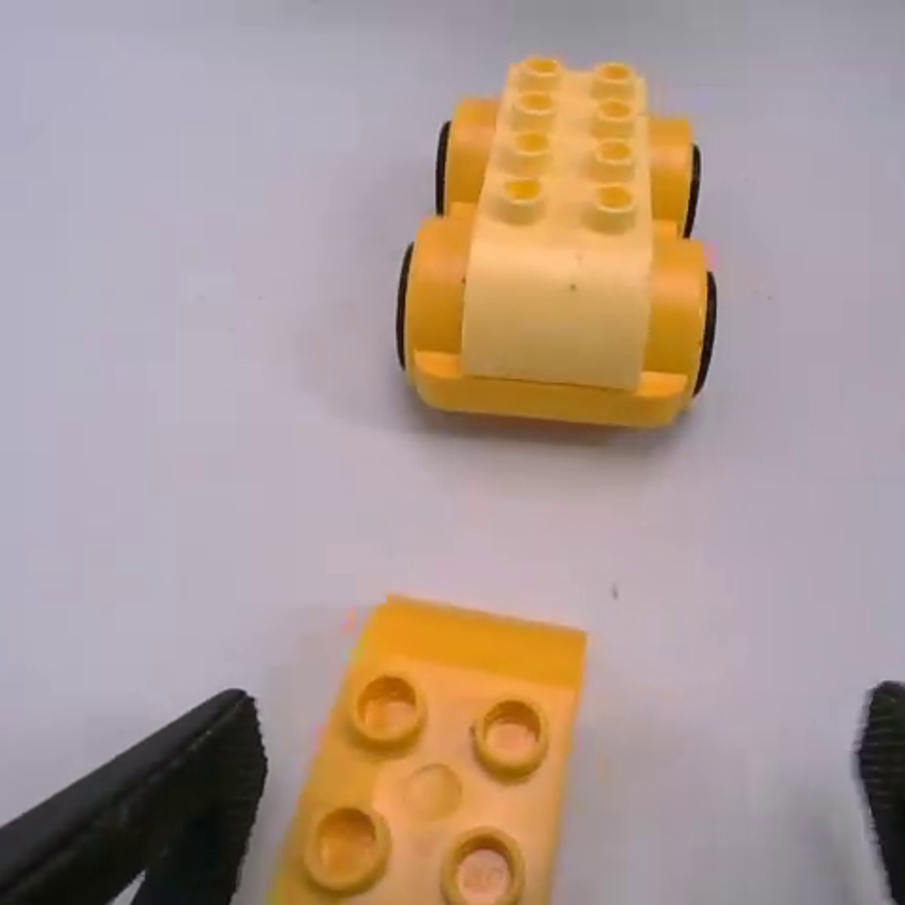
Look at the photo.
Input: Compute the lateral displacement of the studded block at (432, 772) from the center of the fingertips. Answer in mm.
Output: Left 16 millimetres
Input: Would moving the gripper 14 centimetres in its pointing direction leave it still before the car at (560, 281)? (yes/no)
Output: No
